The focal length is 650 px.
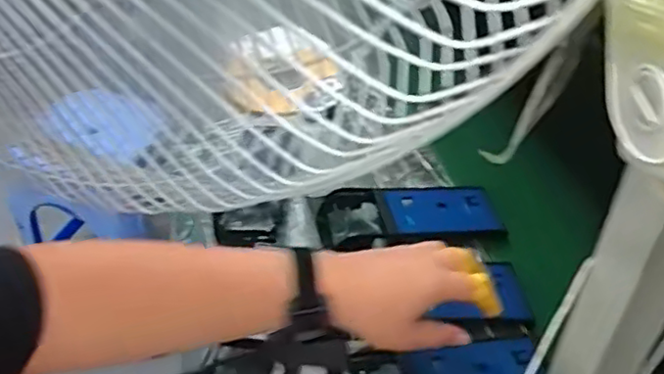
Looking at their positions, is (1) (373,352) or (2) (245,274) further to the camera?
(1) (373,352)

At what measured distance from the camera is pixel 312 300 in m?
0.482

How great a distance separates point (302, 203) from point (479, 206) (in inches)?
8.36

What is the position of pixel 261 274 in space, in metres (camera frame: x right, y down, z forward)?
(-0.051, 0.064, 0.478)

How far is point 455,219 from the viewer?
759 mm

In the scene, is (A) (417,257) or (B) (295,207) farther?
(B) (295,207)

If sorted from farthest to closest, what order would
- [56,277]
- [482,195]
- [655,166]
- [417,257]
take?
[482,195] > [417,257] > [56,277] > [655,166]

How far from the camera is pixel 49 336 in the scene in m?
0.439

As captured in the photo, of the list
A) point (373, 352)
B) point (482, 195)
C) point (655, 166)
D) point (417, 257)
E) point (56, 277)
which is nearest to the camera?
point (655, 166)

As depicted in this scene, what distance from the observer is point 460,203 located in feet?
2.518

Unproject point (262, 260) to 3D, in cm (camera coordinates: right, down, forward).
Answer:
(-5.2, 5.5, 48.5)

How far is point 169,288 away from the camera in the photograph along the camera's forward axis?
458 mm

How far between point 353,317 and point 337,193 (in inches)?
11.19

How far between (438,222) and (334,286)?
30.5 cm

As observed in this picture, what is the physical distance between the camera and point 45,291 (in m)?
0.433

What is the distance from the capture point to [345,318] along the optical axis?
0.492m

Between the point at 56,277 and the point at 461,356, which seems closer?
the point at 56,277

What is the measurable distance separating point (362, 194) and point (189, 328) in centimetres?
34.0

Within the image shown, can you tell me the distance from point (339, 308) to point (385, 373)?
17.2 cm

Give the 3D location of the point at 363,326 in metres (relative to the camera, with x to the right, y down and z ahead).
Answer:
(0.024, 0.107, 0.498)

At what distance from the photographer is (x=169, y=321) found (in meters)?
0.466

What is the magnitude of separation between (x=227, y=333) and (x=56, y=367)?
121 millimetres

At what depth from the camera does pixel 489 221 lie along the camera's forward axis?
2.457 feet
